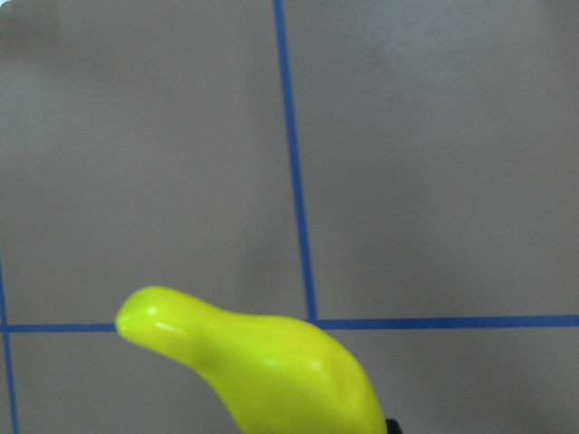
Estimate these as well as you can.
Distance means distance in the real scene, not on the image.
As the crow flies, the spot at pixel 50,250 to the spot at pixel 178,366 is 0.209 metres.
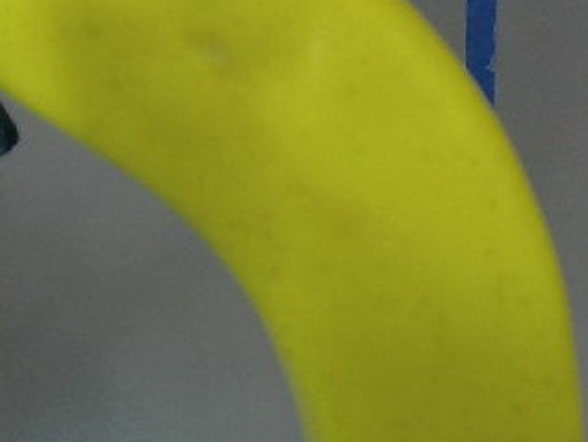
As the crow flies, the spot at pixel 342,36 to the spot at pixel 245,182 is 0.017 metres.
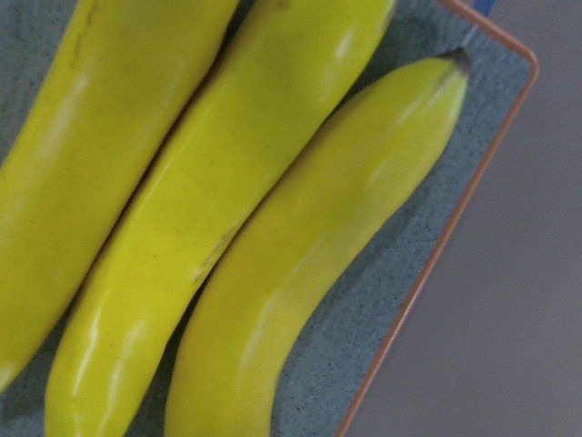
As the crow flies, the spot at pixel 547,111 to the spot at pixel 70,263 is 0.246 metres.
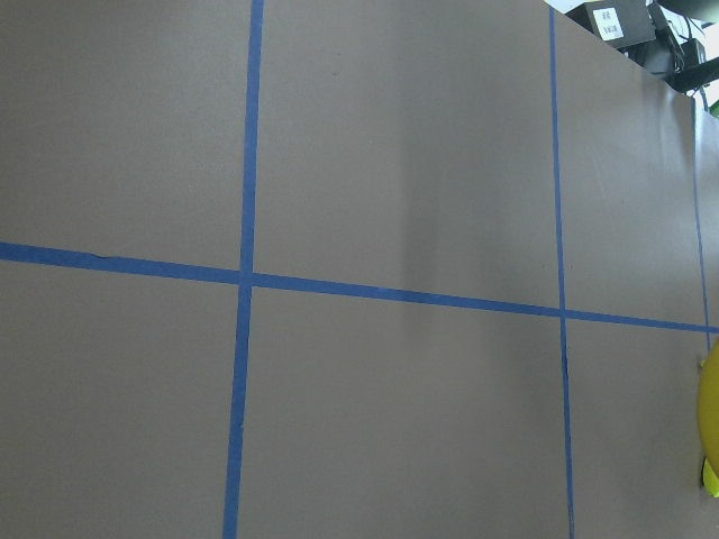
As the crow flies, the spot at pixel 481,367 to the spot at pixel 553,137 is 0.310 metres.
